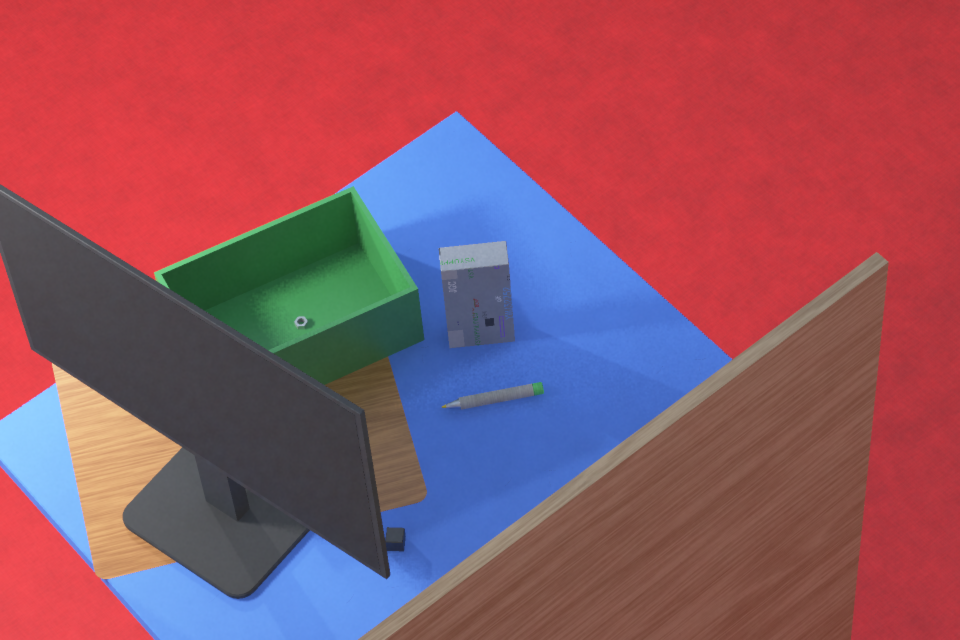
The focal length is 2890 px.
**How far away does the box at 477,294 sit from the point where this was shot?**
That's 3.86 m.

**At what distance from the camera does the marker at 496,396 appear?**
I'd estimate 3.88 m.

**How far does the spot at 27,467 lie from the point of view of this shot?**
I'd estimate 3.88 m.

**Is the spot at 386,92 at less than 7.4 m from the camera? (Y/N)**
Y.

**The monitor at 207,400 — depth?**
The monitor at 207,400 sits about 3.54 m away.

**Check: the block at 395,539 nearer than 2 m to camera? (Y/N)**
N.

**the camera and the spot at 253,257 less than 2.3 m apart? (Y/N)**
N.

